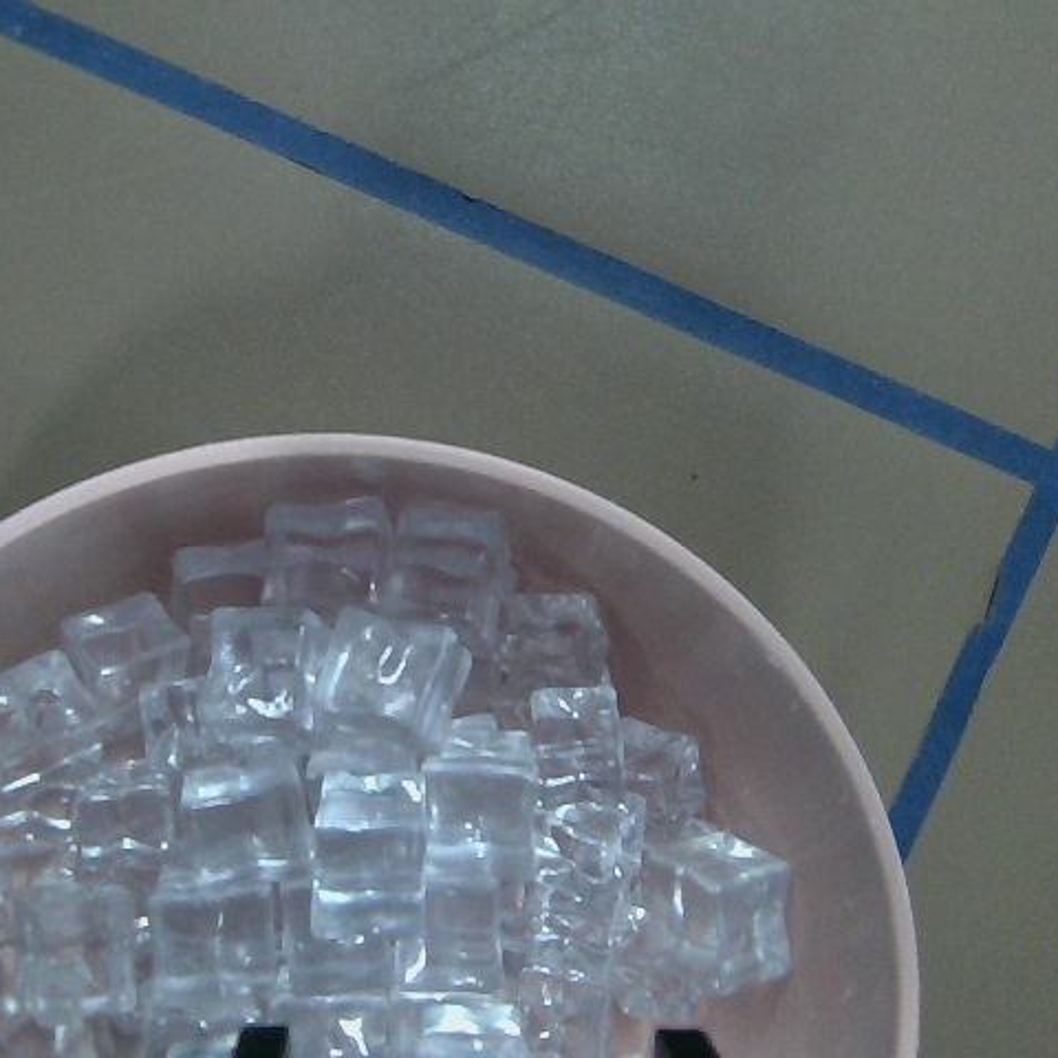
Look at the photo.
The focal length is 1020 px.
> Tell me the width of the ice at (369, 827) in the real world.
2.1 cm
